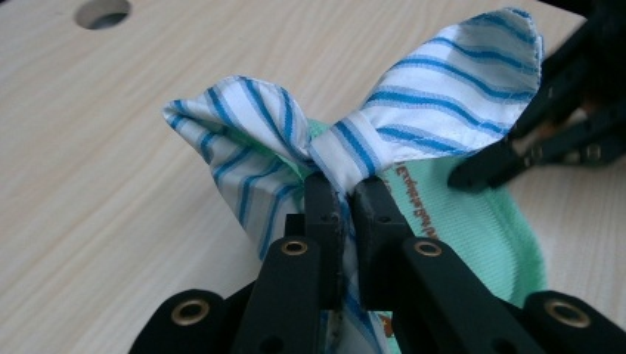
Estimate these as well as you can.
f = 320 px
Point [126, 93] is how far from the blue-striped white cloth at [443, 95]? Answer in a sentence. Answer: distance from the blue-striped white cloth at [443, 95] to point [126, 93] is roughly 24.0 centimetres
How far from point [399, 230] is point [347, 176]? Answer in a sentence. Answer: The Euclidean distance from point [347, 176] to point [399, 230] measures 2.5 centimetres.
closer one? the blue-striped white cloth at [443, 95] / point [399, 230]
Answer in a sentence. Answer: Of the blue-striped white cloth at [443, 95] and point [399, 230], the camera is closer to point [399, 230].
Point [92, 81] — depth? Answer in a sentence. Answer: The scene depth at point [92, 81] is 25.4 centimetres.
